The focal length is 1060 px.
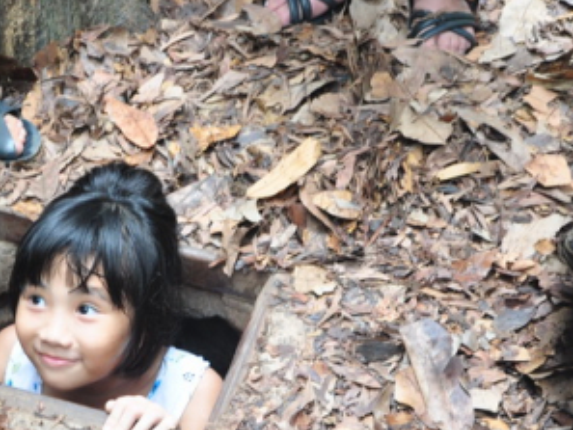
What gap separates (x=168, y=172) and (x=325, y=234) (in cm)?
55

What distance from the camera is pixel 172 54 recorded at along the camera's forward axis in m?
3.55

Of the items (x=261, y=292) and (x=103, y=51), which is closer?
(x=261, y=292)

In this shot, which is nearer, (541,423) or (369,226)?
(541,423)

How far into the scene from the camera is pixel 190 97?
342 cm

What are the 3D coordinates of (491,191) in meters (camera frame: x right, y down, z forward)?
(0.59, -0.07, 3.09)

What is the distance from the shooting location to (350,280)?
9.47 feet

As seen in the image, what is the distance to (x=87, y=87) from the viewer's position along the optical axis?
11.3 ft

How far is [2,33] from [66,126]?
0.40 meters

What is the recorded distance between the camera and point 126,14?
362cm

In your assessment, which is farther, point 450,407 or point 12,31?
point 12,31

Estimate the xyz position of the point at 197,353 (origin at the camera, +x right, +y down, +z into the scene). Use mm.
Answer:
(-315, 491, 3720)

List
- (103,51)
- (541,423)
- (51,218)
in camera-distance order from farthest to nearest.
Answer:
(103,51) > (51,218) > (541,423)

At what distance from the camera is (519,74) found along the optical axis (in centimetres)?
348

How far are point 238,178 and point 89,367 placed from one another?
0.71m

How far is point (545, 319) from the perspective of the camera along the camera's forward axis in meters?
2.75

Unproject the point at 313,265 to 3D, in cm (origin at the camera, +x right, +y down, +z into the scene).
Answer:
(7, 14, 293)

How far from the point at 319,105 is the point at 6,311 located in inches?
51.4

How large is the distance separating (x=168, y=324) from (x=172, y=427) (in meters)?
0.60

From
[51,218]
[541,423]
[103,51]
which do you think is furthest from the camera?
[103,51]

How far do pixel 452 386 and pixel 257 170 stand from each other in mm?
950

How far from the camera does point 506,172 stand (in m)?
3.13

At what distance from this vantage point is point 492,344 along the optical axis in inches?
106
